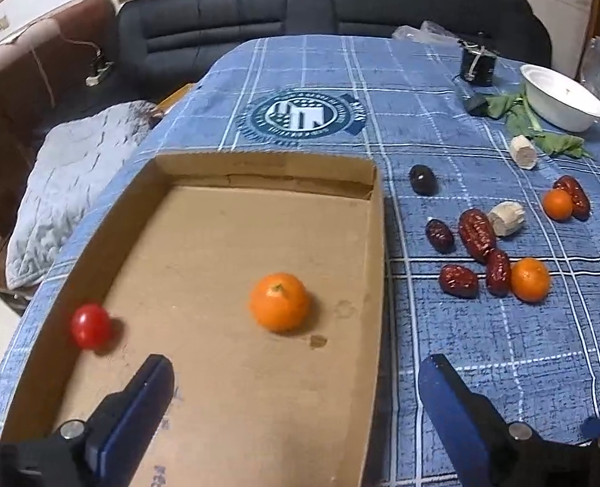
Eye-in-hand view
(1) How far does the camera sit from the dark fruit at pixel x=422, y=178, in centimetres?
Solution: 28.4
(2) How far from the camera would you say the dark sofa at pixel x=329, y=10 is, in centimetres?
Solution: 106.4
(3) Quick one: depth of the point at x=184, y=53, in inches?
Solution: 47.7
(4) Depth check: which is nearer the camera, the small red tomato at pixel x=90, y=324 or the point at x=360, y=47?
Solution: small red tomato at pixel x=90, y=324
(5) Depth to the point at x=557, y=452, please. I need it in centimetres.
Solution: 5.4
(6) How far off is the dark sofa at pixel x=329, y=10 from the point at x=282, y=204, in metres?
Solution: 1.141
